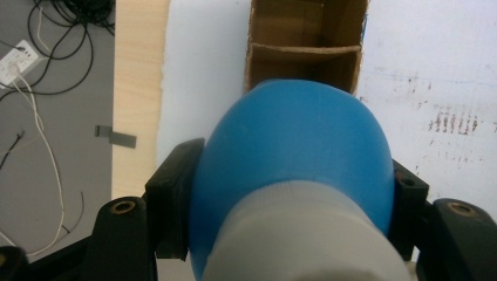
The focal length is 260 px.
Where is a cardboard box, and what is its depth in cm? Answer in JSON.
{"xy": [304, 32], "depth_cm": 37.0}
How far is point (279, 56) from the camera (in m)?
0.276
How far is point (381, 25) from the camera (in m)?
0.372
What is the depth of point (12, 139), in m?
1.169
